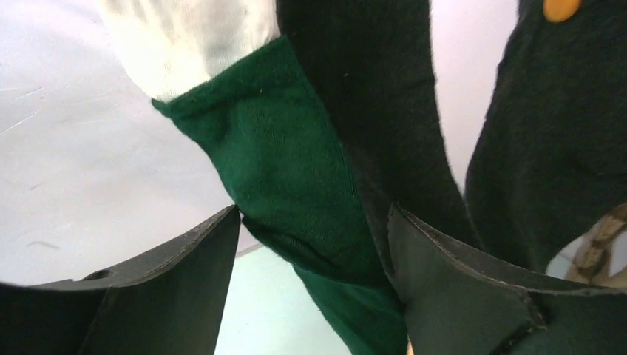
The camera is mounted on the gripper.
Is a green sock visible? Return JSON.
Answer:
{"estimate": true}
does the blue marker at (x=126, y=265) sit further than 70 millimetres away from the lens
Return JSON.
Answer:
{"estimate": null}
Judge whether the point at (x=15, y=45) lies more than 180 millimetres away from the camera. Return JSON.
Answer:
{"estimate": true}
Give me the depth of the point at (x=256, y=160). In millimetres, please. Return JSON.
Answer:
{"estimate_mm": 124}
